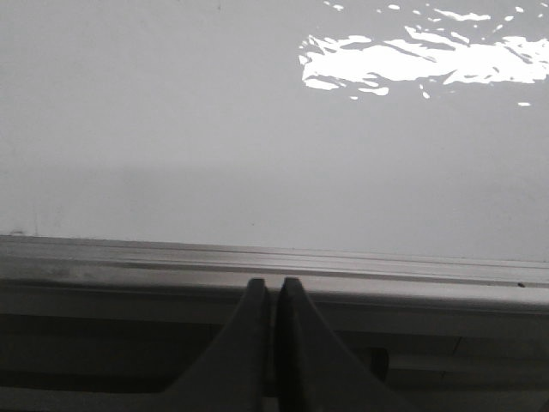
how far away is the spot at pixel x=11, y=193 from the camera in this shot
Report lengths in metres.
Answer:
0.192 m
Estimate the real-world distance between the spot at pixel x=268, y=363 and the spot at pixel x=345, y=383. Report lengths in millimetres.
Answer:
39 mm
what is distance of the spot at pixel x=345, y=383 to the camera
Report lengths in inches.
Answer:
2.7 in
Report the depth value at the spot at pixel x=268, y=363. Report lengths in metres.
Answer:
0.104 m
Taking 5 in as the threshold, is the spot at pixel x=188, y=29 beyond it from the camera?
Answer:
yes
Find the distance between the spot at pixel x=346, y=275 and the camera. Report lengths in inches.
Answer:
7.1 in
